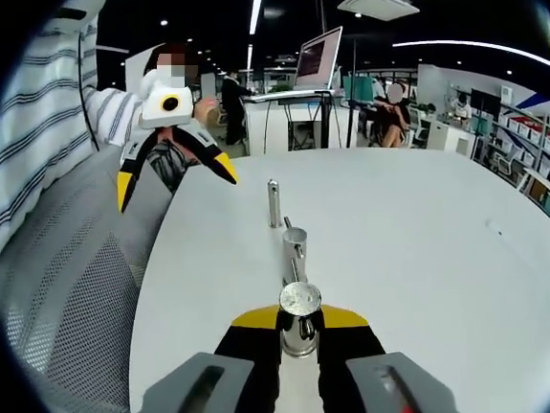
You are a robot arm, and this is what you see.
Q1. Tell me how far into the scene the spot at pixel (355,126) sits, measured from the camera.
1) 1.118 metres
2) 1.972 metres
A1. 2) 1.972 metres

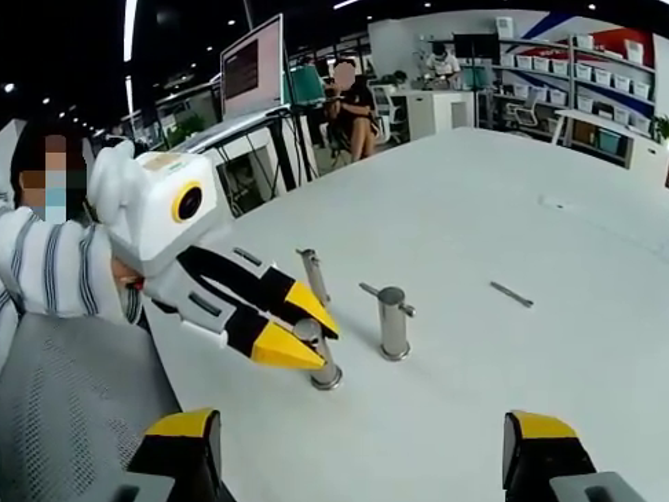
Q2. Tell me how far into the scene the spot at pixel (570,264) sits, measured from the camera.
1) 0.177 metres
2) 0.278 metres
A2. 2) 0.278 metres

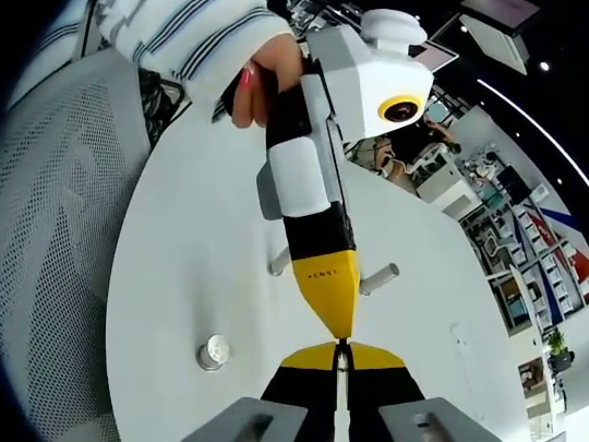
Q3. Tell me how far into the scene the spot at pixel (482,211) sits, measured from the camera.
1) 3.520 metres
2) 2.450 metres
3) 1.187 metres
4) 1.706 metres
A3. 1) 3.520 metres

